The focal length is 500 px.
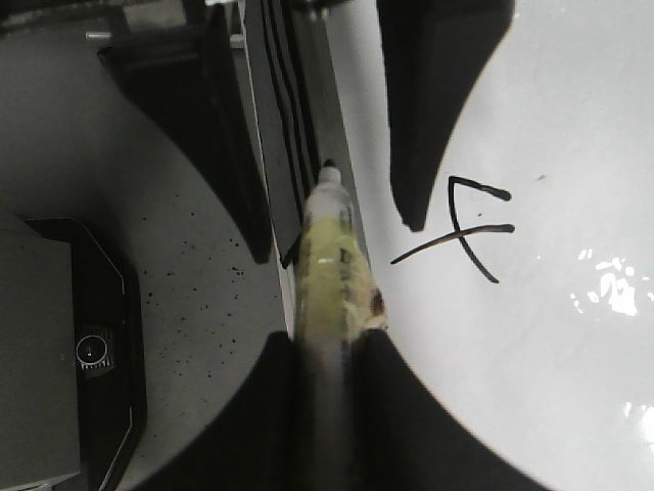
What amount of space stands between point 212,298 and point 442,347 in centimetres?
84.1

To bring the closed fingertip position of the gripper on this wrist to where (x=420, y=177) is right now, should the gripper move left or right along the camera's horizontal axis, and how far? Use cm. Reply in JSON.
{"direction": "right", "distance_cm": 2.4}

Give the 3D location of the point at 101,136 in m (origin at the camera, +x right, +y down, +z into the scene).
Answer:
(-0.493, -0.211, 1.082)

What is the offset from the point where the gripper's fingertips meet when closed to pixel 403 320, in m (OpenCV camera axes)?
(0.039, 0.016, 0.162)

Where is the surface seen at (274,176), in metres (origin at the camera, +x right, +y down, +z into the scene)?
(-0.071, -0.073, 0.624)

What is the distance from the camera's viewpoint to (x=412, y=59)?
4.77 inches

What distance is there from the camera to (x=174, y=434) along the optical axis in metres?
0.966

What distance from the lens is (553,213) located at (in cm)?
23.8

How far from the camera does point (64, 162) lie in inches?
41.34

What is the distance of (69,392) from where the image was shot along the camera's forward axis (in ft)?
2.491

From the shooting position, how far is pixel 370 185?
11.74 inches

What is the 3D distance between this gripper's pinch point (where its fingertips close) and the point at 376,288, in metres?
0.027

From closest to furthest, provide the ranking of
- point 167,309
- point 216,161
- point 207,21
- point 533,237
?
point 207,21, point 216,161, point 533,237, point 167,309

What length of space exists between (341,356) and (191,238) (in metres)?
1.005

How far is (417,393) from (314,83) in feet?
0.885

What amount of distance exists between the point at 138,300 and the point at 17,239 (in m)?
0.340

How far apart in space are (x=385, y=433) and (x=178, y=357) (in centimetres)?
99.3

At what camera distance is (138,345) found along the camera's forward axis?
962 millimetres

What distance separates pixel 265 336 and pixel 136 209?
38.0cm

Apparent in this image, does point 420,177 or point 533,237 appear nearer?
point 420,177

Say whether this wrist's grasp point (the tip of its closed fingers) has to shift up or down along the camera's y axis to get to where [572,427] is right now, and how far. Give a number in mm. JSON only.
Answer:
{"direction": "down", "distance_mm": 54}

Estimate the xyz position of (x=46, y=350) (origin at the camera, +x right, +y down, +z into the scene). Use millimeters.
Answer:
(-401, 163, 712)

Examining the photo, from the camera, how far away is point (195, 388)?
993 mm

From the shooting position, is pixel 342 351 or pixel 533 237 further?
pixel 533 237

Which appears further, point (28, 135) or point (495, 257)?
point (28, 135)

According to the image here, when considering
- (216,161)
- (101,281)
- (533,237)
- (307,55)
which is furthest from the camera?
(101,281)

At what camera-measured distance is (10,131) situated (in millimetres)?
1043
